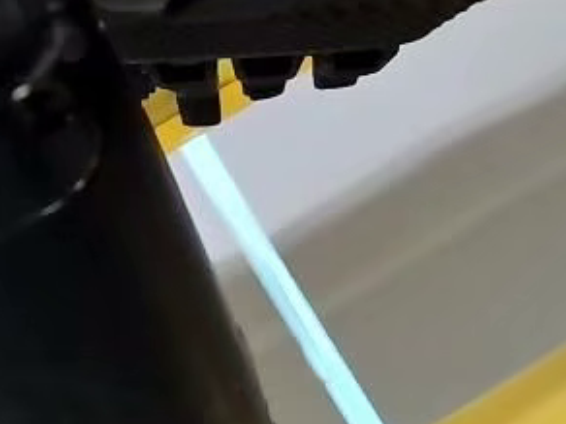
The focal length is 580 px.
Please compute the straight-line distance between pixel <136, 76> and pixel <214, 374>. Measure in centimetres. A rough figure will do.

About 6 centimetres.

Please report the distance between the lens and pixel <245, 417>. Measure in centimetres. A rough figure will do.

8 centimetres or so.

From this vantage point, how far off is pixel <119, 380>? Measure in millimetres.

That's 62 millimetres.

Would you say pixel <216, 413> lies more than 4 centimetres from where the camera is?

Yes

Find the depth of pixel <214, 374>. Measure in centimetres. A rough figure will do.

About 7 centimetres from the camera.

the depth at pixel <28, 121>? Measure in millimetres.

Roughly 51 millimetres from the viewpoint.

